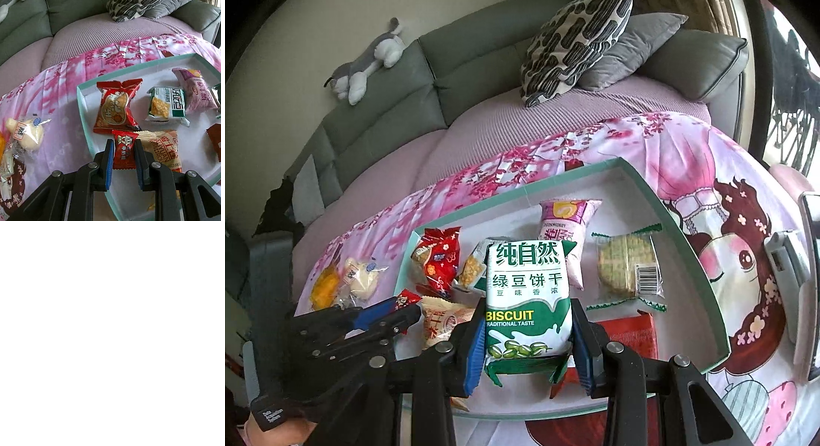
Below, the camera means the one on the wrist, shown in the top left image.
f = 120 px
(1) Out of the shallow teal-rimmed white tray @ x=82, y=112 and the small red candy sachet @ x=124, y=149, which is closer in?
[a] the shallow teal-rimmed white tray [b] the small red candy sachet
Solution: b
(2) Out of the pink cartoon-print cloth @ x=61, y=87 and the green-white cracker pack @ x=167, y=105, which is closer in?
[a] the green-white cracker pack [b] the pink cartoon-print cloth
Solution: a
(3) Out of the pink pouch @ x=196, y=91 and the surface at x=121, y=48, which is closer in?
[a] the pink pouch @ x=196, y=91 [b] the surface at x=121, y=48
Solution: a
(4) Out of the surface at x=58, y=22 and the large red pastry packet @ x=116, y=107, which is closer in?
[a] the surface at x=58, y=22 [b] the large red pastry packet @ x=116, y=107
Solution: b
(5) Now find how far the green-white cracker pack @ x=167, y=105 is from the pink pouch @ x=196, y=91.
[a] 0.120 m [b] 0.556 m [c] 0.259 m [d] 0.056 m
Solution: d
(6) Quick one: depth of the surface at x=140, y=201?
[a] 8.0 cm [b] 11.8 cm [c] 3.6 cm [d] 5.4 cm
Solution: b
